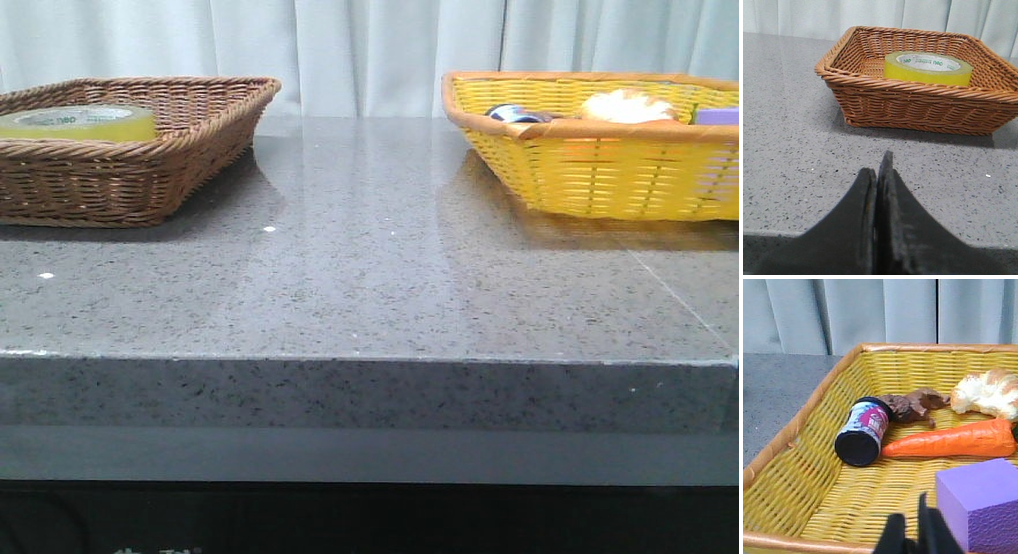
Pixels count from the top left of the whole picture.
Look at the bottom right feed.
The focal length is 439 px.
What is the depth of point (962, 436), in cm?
45.6
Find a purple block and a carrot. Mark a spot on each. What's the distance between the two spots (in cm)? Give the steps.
Purple block: at (991, 512), depth ≈ 29.2 cm
Carrot: at (949, 440), depth ≈ 45.8 cm
Gap in the image plane ≈ 4.4 cm
Depth gap = 45.8 - 29.2 = 16.6 cm
Straight-line distance = √(gap in the image plane² + depth gap²) = √(4.4² + 16.6²) = 17.2 cm
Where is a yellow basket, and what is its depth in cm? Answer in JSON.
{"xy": [849, 550], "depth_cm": 26.9}
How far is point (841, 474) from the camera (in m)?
0.453
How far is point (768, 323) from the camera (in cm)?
77.0
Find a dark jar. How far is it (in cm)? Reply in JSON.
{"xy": [863, 432], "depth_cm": 43.9}
